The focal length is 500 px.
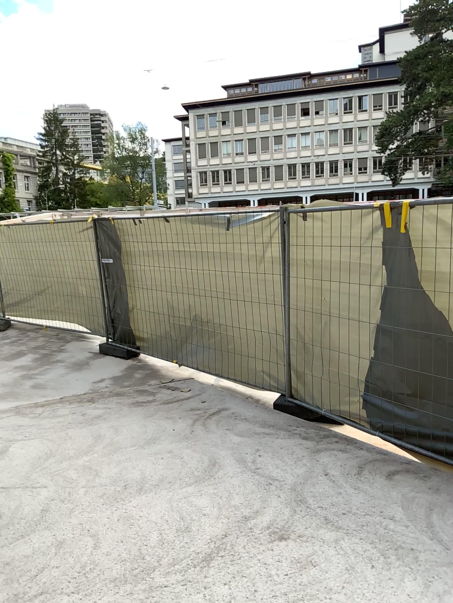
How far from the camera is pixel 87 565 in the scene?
2457 mm

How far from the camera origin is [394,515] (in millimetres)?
2764

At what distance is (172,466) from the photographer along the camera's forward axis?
140 inches

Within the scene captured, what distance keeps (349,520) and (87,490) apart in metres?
1.65

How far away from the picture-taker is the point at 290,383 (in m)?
4.91

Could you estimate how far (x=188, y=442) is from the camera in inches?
157

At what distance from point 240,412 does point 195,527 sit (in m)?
1.99

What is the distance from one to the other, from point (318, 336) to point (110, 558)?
2.71 m

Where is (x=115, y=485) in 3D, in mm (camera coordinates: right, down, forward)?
(-734, 1220, 3301)

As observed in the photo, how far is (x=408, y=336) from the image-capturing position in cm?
372

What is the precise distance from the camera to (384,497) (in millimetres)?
2969

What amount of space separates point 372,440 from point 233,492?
134cm

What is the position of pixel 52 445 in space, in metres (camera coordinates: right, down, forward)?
(-1.43, 1.19, 4.09)

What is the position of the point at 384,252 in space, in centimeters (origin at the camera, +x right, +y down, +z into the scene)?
(117, -36, 375)

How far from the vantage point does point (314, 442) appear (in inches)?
152

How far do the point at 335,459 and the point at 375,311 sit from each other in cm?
127

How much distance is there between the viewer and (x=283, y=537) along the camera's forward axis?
103 inches
